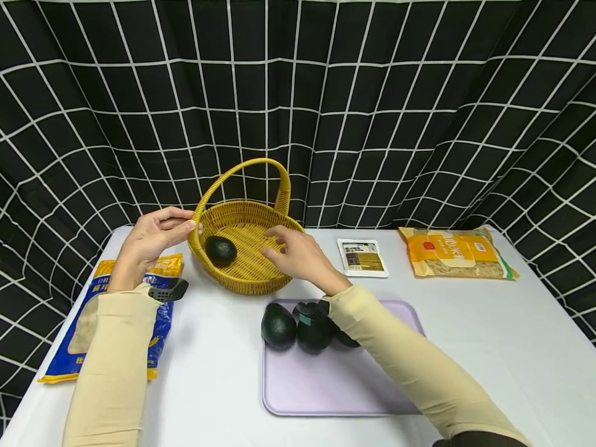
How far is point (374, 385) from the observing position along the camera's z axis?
50.8 cm

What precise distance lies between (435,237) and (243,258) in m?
0.455

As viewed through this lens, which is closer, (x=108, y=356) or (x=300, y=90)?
(x=108, y=356)

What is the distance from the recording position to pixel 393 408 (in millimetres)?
483

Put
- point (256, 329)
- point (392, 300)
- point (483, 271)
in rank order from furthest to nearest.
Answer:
point (483, 271)
point (392, 300)
point (256, 329)

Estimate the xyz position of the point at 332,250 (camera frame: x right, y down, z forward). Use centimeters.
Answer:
(7.9, 7.2, 70.8)

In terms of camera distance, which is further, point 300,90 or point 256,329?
point 256,329

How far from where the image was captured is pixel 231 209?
71.0 centimetres

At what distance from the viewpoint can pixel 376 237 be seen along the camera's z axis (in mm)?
751

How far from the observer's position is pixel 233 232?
73.0 centimetres

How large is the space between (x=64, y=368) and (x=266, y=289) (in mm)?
366

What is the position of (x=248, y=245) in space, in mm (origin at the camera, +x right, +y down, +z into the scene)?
(-119, 58, 701)

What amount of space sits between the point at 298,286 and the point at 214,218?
0.276 m

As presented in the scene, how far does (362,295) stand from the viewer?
15.90 inches

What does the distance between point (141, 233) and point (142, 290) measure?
0.300 ft

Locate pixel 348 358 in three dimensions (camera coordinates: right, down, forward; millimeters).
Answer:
(88, 267, 537)

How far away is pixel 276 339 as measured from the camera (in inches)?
19.94

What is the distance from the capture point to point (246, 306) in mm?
597

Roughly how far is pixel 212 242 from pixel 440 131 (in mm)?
520

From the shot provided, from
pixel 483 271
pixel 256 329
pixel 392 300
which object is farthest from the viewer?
pixel 483 271

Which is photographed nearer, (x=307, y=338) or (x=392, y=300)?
(x=307, y=338)

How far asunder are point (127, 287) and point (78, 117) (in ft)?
1.229

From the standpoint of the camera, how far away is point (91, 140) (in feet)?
1.765
